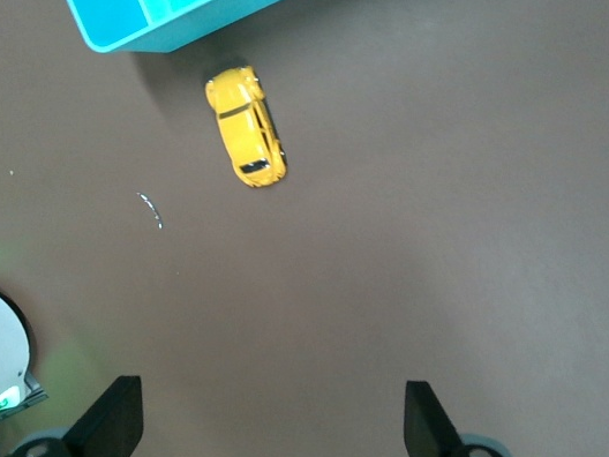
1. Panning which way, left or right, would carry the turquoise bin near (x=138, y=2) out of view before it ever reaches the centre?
right
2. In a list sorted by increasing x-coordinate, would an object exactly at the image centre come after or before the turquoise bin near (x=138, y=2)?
after
